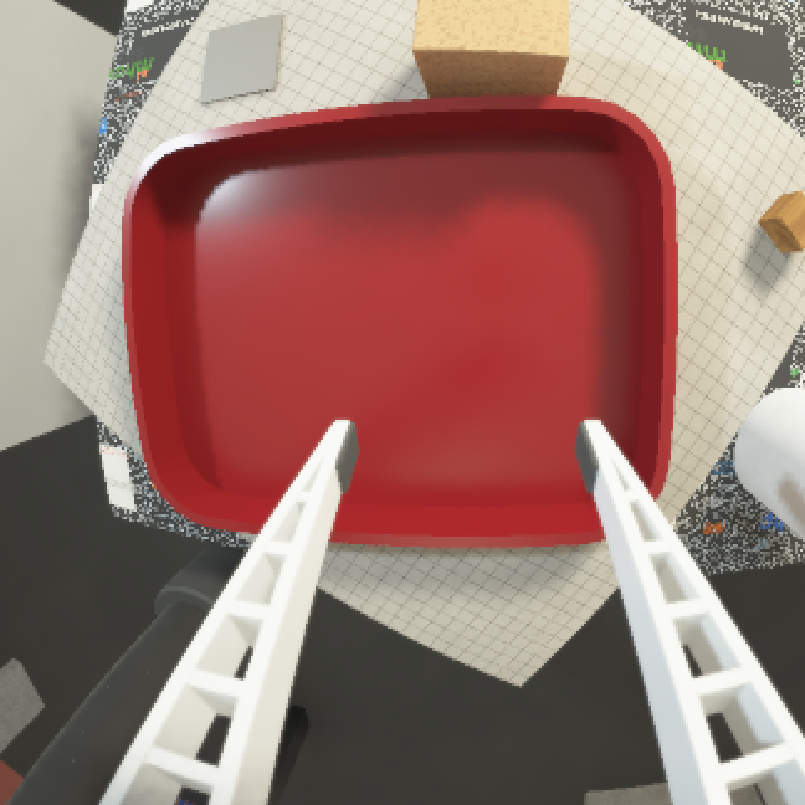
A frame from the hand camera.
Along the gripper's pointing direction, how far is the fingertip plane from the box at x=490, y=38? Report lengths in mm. 121
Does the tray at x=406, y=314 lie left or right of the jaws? left
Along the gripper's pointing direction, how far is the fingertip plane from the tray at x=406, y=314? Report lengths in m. 0.144
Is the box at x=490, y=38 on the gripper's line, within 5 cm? No.
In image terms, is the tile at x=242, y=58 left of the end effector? Yes.
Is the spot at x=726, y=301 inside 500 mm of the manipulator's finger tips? Yes.
